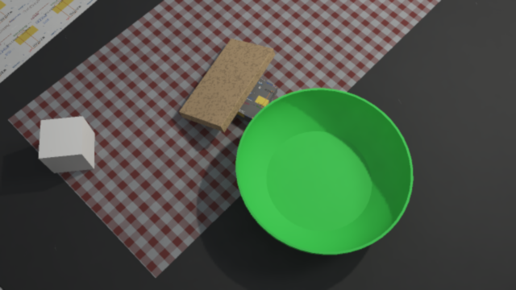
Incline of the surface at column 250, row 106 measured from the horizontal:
0 degrees
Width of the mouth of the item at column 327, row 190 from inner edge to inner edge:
212mm
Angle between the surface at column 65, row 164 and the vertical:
0 degrees
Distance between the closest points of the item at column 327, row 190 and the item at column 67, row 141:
192mm
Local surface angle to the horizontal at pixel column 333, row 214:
0 degrees
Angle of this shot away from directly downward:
23 degrees
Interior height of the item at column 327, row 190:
51mm
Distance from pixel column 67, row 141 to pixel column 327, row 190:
338mm
